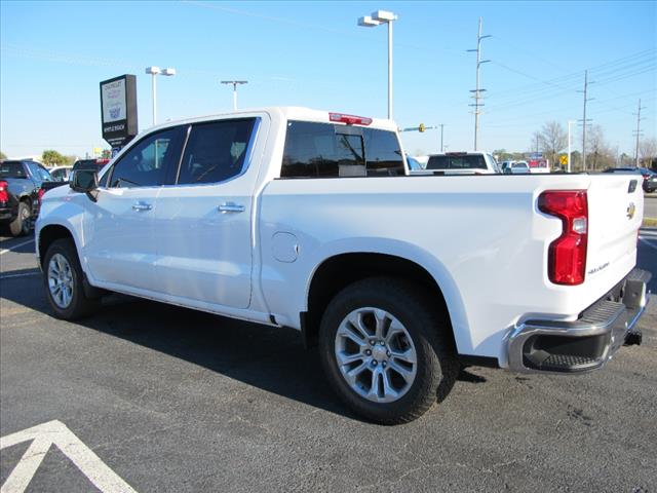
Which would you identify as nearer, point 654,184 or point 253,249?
point 253,249

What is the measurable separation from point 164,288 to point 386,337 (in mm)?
2172

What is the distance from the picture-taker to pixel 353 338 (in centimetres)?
355

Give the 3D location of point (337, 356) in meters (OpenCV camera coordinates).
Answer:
(0.05, 0.69, 3.64)

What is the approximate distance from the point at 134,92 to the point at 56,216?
29.5ft

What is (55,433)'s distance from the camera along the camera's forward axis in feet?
11.6

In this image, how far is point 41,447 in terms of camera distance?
339 cm

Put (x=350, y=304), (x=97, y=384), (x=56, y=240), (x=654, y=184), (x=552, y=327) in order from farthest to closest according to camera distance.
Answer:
(x=654, y=184) > (x=56, y=240) > (x=97, y=384) > (x=350, y=304) > (x=552, y=327)

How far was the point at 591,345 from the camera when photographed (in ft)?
9.41

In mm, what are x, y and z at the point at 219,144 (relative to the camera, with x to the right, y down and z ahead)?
(-840, -785, 4461)

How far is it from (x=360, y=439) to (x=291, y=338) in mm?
2101

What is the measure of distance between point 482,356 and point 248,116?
243cm

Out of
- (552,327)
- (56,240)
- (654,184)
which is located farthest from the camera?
(654,184)

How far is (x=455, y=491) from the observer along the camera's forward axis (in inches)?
110

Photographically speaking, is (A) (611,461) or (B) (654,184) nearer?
(A) (611,461)

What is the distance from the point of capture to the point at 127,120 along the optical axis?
14.0m

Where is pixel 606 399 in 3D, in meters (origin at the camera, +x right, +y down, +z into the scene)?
(1.81, 0.99, 3.78)

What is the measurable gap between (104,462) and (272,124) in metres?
2.41

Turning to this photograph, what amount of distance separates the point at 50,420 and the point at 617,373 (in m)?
3.93

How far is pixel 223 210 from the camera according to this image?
4.13 meters

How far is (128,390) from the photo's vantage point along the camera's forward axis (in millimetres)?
4164

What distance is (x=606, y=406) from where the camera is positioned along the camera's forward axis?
367cm

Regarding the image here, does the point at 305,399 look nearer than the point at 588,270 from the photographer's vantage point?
No
